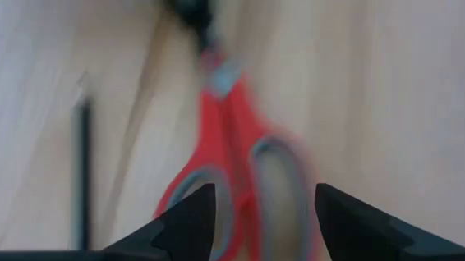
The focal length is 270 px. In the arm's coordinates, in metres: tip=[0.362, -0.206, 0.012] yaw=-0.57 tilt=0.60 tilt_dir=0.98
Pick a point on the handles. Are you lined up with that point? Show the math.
Handles: pixel (249, 197)
Going straight down, the gripper lands at: (263, 199)
Error right in the picture: about -0.006 m
Error up in the picture: about 0.001 m
Picture right, in the arm's axes = (cos(yaw), sin(yaw)) = (cos(-0.57), sin(-0.57)) = (0.842, -0.540)
Picture up, in the arm's axes = (-sin(yaw), cos(yaw)) = (0.540, 0.842)
Move = error right * picture right + error up * picture up = -0.006 * (0.842, -0.540) + 0.001 * (0.540, 0.842) = (-0.005, 0.004) m
New position = tip + move = (0.362, -0.206) + (-0.005, 0.004) = (0.357, -0.202) m
Distance to move = sqrt((-0.005)^2 + 0.004^2) = 0.006 m
Lined up (within 0.02 m)? 0.006 < 0.02, so yes
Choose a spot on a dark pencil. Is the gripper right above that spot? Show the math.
Dark pencil: pixel (82, 171)
Going straight down, the gripper lands at: (263, 199)
Error right in the picture: about -0.090 m
Error up in the picture: about 0.014 m
Picture right, in the arm's axes = (cos(yaw), sin(yaw)) = (cos(-0.57), sin(-0.57)) = (0.842, -0.540)
Picture up, in the arm's axes = (-sin(yaw), cos(yaw)) = (0.540, 0.842)
Move = error right * picture right + error up * picture up = -0.090 * (0.842, -0.540) + 0.014 * (0.540, 0.842) = (-0.068, 0.060) m
New position = tip + move = (0.362, -0.206) + (-0.068, 0.060) = (0.294, -0.146) m
Distance to move = sqrt((-0.068)^2 + 0.060^2) = 0.091 m
Lined up (within 0.02 m)? 0.091 >= 0.02, so no
